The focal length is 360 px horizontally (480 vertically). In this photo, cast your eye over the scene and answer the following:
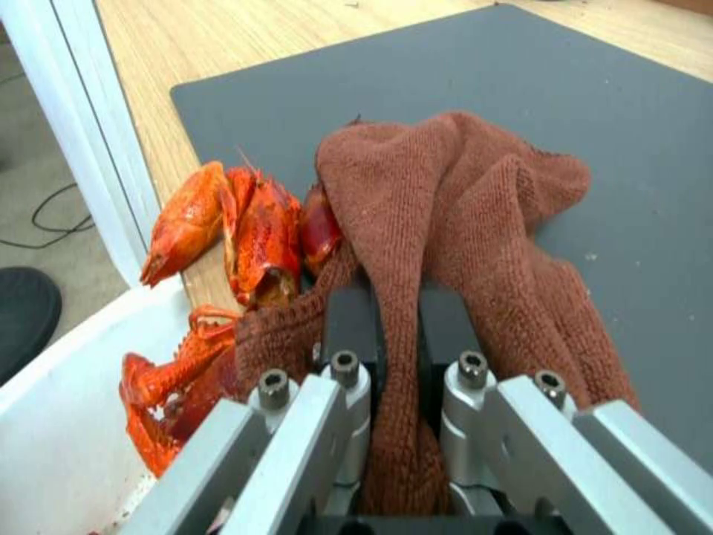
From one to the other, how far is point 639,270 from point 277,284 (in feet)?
0.574

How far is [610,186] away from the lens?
8.51 inches

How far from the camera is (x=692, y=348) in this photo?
0.495 ft

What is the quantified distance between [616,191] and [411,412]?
193mm

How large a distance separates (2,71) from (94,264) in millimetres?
1702

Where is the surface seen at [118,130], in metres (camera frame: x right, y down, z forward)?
(-0.496, -0.216, 0.742)

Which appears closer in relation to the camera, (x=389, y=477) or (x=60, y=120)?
(x=389, y=477)

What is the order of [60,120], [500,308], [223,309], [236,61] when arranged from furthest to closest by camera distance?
[60,120] → [236,61] → [223,309] → [500,308]

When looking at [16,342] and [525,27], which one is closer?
[525,27]

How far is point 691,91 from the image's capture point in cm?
29.3

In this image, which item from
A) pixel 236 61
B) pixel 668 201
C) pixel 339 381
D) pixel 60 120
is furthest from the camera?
pixel 60 120

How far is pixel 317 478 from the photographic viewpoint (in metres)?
0.072

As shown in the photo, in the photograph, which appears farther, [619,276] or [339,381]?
[619,276]

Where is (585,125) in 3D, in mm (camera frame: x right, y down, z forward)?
(164, -77, 259)

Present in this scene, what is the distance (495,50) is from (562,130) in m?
0.118

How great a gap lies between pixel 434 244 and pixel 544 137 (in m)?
0.152

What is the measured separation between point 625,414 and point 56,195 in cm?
184.2

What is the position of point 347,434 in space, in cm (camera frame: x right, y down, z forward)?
(-0.2, 3.0, 8.9)

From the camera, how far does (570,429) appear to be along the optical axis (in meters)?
0.069

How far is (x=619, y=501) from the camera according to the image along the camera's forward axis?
0.188ft

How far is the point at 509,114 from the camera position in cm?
26.8

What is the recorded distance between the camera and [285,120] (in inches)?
10.24

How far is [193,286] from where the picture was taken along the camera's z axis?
175 millimetres
